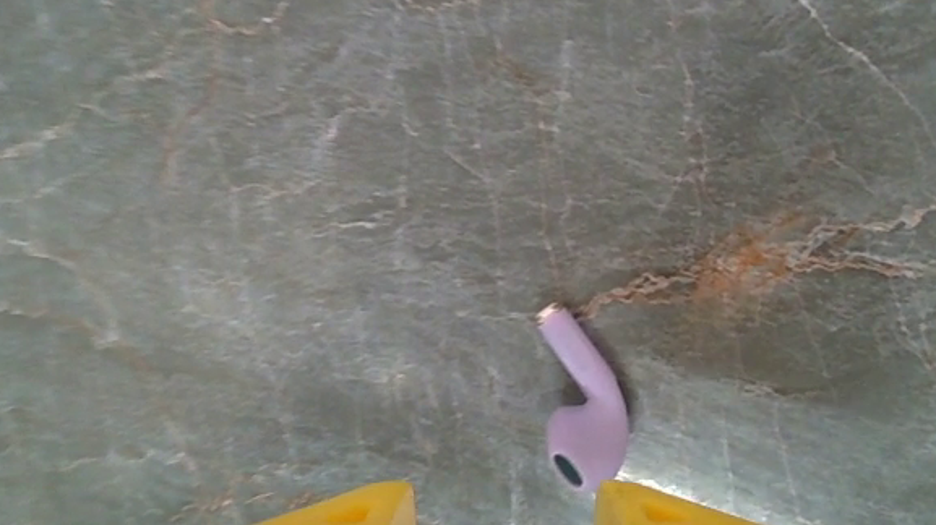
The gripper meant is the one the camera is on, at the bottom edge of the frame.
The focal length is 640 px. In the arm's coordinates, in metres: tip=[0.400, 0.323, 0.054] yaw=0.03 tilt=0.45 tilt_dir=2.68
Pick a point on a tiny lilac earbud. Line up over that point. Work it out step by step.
Tiny lilac earbud: at (588, 436)
Where the gripper would land: (544, 452)
Offset right in the image ~ 0.007 m
Offset up in the image ~ 0.003 m
Image right, in the arm's axes = (cos(yaw), sin(yaw)) = (cos(0.03), sin(0.03)) = (1.000, 0.030)
Image up, in the arm's axes = (-sin(yaw), cos(yaw)) = (-0.030, 1.000)
Move = offset right * image right + offset up * image up = 0.007 * (1.000, 0.030) + 0.003 * (-0.030, 1.000) = (0.007, 0.003) m
Goal = tip + move = (0.400, 0.323) + (0.007, 0.003) = (0.407, 0.326) m
Length of the move = sqrt(0.007**2 + 0.003**2) = 0.008 m
Lined up already (within 0.02 m)? 0.008 < 0.02, so yes
